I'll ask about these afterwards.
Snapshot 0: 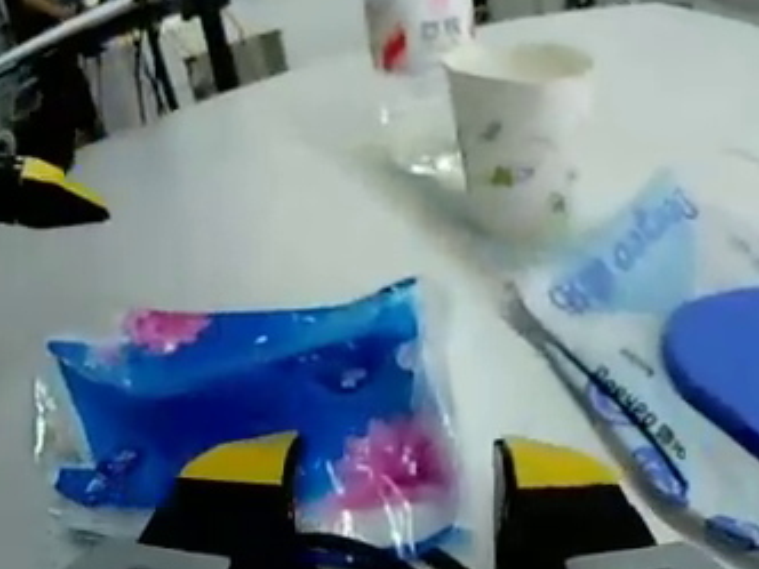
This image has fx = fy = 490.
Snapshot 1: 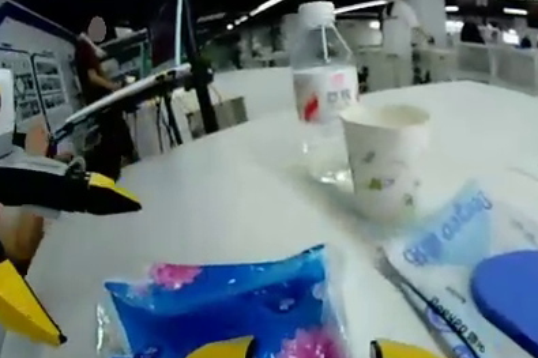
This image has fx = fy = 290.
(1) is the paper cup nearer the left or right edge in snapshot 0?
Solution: right
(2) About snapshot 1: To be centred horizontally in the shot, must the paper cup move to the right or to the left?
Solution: left
